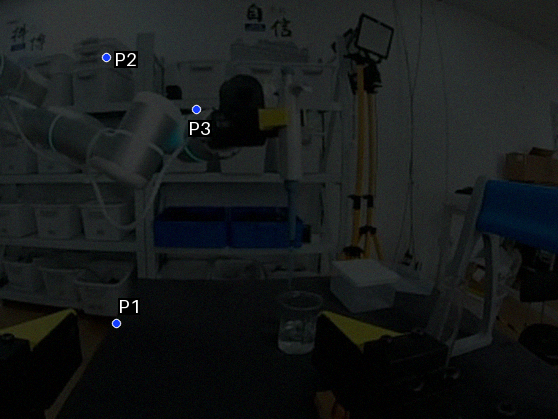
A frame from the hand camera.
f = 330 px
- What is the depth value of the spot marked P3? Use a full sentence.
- In this image, the depth of the spot marked P3 is roughly 1.95 m.
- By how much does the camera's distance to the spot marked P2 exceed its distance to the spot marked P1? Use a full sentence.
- From the camera, the spot marked P2 is more distant than the spot marked P1 by 1.11 m.
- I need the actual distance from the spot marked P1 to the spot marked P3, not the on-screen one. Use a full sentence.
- The 3D distance between the spot marked P1 and the spot marked P3 comes to 1.67 m.
